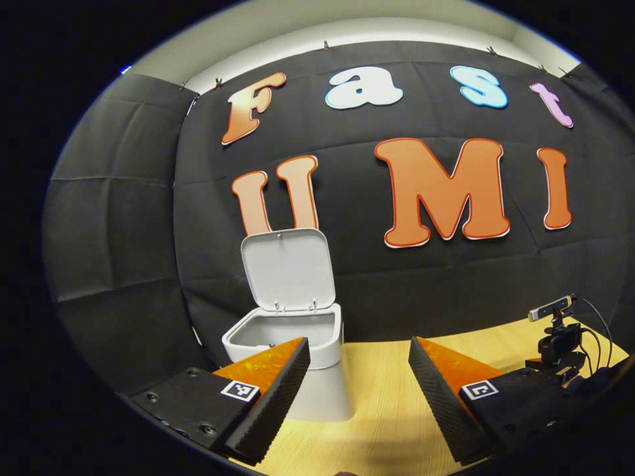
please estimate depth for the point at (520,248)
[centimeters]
42.6cm
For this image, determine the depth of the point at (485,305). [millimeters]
516mm
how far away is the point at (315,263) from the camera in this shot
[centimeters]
50.9cm
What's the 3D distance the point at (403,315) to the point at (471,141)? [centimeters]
67.2cm
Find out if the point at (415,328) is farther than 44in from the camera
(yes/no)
no
